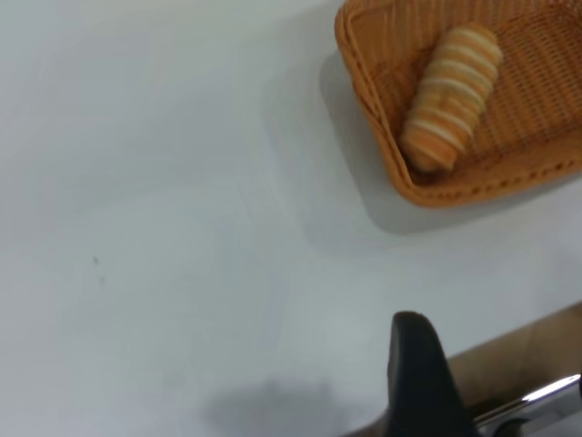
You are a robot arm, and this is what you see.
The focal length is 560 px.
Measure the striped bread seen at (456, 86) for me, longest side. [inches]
I make the striped bread seen at (456, 86) about 5.6in.

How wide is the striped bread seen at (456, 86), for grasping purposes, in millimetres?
Close to 61mm.

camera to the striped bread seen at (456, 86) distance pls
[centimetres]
Around 49.4cm.

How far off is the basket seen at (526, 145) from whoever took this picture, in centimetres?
I'd say 52.6cm.

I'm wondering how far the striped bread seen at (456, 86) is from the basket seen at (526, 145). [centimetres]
Close to 9.4cm.

